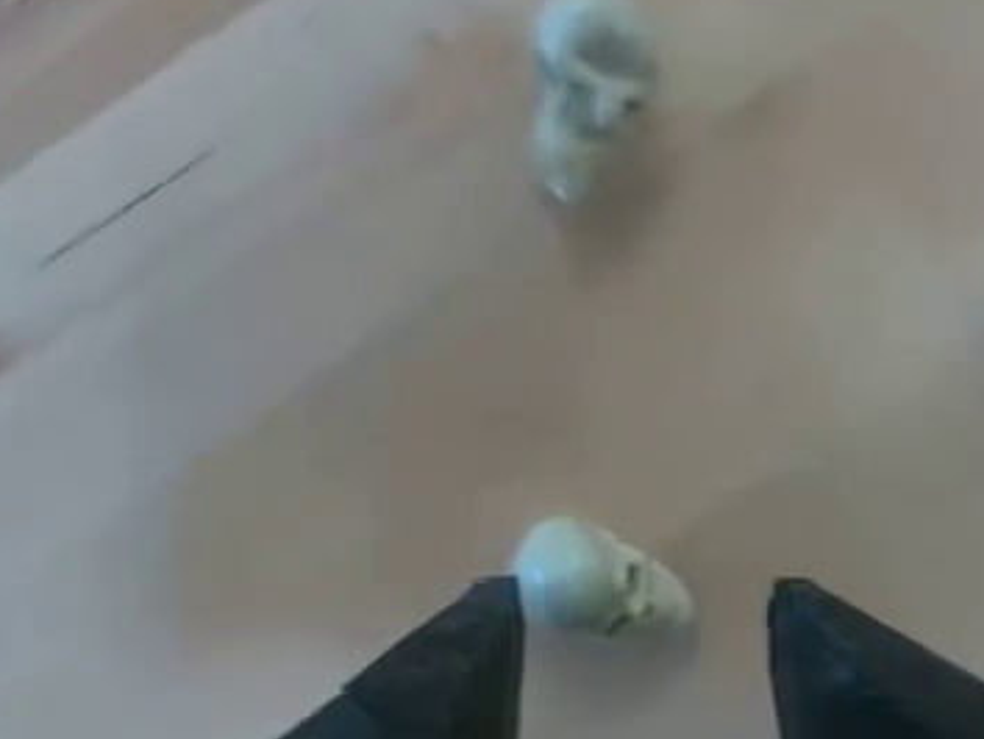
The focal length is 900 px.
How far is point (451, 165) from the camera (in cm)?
11.6
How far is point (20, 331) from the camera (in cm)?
11.7
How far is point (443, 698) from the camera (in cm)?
7.2
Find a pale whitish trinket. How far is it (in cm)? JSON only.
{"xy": [587, 31], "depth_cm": 11.2}
